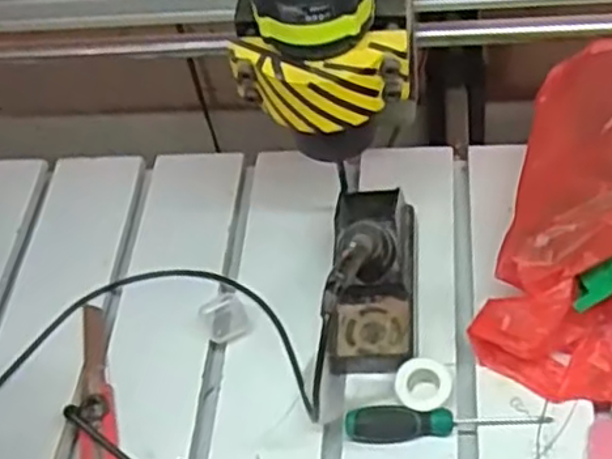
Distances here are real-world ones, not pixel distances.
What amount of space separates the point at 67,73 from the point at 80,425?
1.576ft

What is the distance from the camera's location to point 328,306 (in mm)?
509

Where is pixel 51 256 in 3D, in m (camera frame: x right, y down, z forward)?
(-0.238, 0.026, 0.782)

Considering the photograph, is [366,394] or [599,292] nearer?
[599,292]

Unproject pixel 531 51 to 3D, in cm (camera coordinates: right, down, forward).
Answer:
(26.2, -20.7, 92.9)

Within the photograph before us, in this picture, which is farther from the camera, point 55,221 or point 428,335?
point 55,221

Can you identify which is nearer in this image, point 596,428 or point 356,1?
point 356,1

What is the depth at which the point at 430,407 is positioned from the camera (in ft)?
2.011

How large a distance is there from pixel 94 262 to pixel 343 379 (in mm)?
266

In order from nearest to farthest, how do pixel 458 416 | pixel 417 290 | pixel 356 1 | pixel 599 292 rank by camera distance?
pixel 356 1 → pixel 599 292 → pixel 458 416 → pixel 417 290

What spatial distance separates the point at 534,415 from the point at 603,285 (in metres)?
0.121

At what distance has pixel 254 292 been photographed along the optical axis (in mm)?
716

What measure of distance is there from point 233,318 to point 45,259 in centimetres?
20.6

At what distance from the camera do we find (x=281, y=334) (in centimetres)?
68.4

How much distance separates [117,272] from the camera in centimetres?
75.8

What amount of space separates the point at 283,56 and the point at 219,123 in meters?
0.488

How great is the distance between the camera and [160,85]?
3.162 feet

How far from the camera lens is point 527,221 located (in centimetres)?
60.5

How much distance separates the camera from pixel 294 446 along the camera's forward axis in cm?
62.6

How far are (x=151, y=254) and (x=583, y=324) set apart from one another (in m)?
0.392

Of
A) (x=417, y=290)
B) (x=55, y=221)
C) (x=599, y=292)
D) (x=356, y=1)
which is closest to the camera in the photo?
(x=356, y=1)

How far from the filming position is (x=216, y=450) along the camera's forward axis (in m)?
0.639

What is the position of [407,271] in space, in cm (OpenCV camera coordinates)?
(8.5, 3.5, 67.3)
